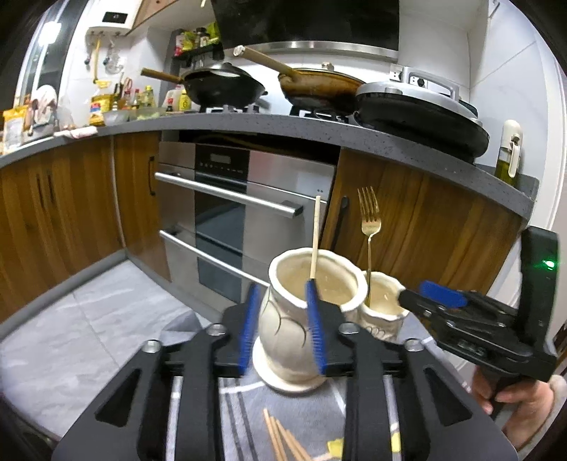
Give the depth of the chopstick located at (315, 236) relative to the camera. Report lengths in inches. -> The chopstick located at (315, 236) appears at a camera distance of 8.1 in.
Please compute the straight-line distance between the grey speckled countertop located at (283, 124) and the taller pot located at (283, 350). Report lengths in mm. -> From the grey speckled countertop located at (283, 124) to the taller pot located at (283, 350) it is 385 mm.
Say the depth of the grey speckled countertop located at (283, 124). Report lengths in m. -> From the viewpoint of this photo, the grey speckled countertop located at (283, 124) is 0.390 m away.
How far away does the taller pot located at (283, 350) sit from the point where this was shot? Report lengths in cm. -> From the lens, the taller pot located at (283, 350) is about 16.8 cm away.
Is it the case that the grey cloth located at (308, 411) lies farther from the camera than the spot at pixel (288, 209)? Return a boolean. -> False
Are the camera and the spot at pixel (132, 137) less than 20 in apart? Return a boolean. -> False
